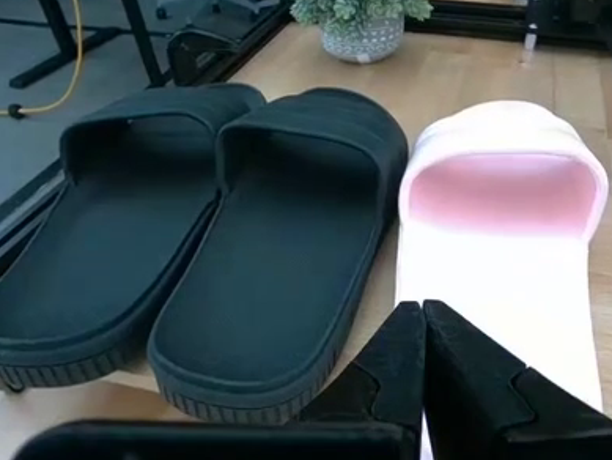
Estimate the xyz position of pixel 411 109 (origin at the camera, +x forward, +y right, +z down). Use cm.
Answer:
(49.1, 10.4, -11.8)

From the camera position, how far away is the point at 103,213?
28.1 cm

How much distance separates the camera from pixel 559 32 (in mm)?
568

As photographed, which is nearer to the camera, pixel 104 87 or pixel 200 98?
pixel 200 98

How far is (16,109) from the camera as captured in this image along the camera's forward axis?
2486 millimetres

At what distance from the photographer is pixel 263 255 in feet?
0.798

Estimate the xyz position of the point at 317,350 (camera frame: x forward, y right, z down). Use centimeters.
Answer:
(20.6, 0.5, 4.9)

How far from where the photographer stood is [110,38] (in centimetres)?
311.4

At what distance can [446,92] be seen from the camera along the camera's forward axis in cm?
51.5

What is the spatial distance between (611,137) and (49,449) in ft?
1.630

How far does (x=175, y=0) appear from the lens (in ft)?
10.893

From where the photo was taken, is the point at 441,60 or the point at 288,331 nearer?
the point at 288,331

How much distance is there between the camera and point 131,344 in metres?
0.227

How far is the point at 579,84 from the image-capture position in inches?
19.90

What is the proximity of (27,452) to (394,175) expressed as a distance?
9.36 inches

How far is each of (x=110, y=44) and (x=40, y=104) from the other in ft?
2.292

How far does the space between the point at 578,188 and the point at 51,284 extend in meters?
0.252

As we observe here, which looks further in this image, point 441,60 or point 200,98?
point 441,60

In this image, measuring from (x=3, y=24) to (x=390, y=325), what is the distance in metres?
4.028

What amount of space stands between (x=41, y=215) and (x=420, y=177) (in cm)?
27.4

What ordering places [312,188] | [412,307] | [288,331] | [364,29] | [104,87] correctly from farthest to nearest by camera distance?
1. [104,87]
2. [364,29]
3. [312,188]
4. [288,331]
5. [412,307]

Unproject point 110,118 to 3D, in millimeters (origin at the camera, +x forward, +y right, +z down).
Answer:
(285, -102, -59)

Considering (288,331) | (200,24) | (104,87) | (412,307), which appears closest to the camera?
(412,307)
